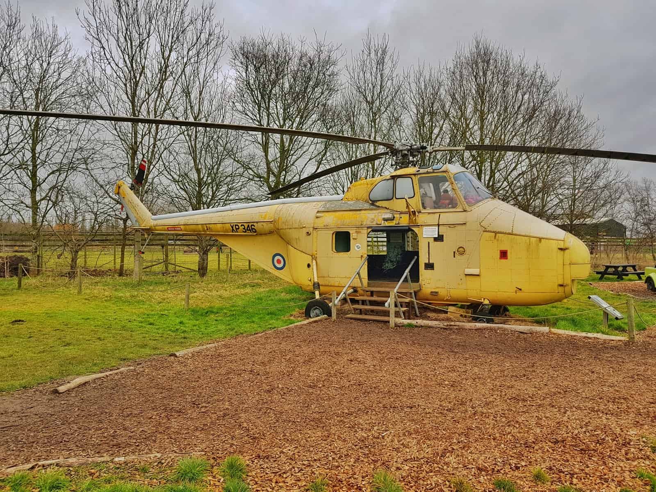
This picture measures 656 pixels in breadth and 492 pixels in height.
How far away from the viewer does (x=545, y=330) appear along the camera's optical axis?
7207mm

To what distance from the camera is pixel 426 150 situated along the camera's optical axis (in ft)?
29.0

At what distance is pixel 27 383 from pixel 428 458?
223 inches

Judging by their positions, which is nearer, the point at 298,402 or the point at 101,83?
the point at 298,402

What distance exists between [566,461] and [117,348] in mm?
7393

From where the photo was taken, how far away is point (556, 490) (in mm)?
2705

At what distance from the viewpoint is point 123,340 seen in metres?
8.01

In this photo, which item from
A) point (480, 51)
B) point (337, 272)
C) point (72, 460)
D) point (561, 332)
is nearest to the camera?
point (72, 460)

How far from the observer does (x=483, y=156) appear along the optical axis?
17281mm

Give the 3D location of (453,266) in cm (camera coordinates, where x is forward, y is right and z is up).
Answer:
(849, 283, -46)

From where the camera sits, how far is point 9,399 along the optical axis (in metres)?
4.86

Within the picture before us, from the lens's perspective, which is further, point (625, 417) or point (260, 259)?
point (260, 259)

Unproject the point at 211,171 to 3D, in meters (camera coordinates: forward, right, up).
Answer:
(20.84, -6.42, 4.09)

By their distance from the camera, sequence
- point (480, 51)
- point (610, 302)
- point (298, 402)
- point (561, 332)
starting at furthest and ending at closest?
1. point (480, 51)
2. point (610, 302)
3. point (561, 332)
4. point (298, 402)

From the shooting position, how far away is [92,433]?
3787mm

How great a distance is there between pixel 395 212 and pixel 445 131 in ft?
38.9

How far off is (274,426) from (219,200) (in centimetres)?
1849

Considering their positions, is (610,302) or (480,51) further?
(480,51)

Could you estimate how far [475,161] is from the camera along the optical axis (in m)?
17.6

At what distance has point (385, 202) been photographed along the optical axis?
31.3 feet

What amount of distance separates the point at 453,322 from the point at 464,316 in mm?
1149

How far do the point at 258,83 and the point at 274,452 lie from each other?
21629mm

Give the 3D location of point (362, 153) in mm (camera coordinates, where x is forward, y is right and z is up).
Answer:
(21703, 1993, 5341)
